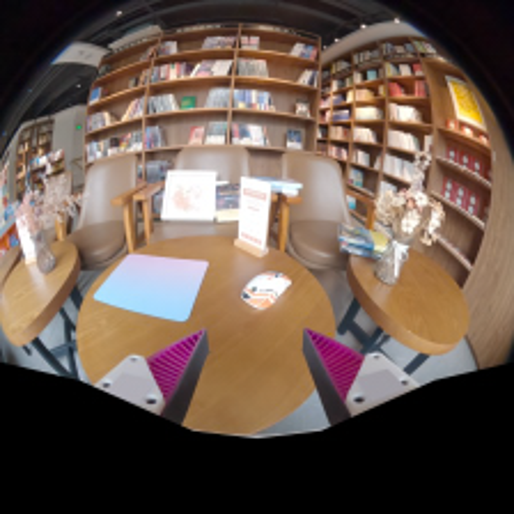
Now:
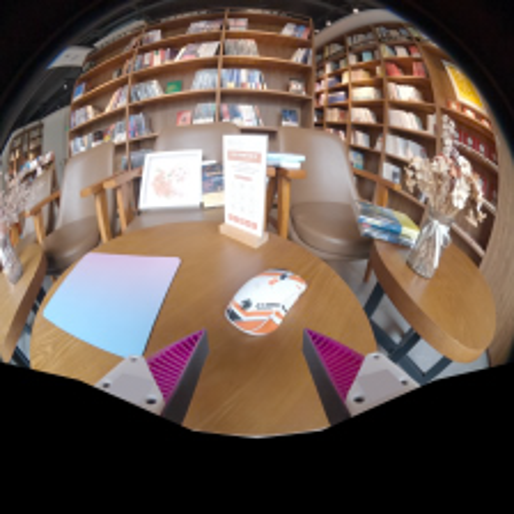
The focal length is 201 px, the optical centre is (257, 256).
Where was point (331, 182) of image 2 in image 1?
[326, 203]
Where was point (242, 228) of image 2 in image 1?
[250, 243]
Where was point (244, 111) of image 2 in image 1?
[253, 131]
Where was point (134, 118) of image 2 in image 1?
[150, 129]
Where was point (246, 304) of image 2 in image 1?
[253, 289]
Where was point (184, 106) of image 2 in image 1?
[198, 122]
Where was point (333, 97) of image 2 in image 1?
[338, 115]
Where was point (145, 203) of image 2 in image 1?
[166, 214]
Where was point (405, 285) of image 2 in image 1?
[368, 290]
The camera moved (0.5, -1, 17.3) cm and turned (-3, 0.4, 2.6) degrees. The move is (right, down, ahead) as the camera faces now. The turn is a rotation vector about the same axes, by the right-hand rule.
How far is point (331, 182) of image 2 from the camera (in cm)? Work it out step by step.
Same point in image 1: (326, 203)
Lens distortion: too large to triangulate
Depth ≈ 97.5 cm
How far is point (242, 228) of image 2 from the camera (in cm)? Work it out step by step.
Same point in image 1: (250, 243)
Lens distortion: small
Without the rotation = (250, 243) rotated by (3, -0.4, -2.6) degrees = (248, 233)
Parallax in x = 248 − 242 = 6 px, too small to triangulate
Depth ≈ 41.2 cm
